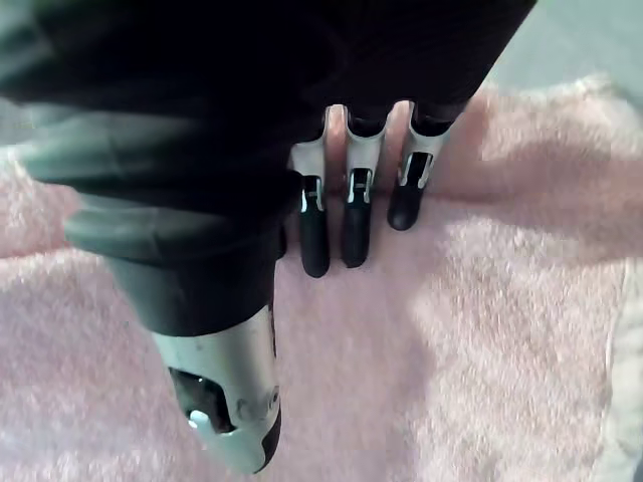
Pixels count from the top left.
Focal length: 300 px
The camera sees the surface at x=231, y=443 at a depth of 2.7 inches.
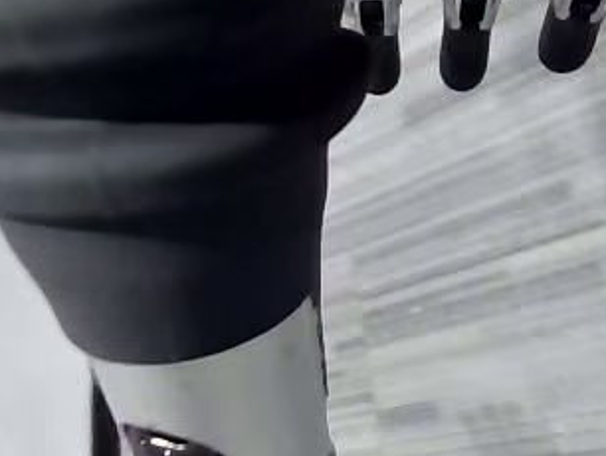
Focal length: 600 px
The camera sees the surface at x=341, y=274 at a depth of 37.1 inches.
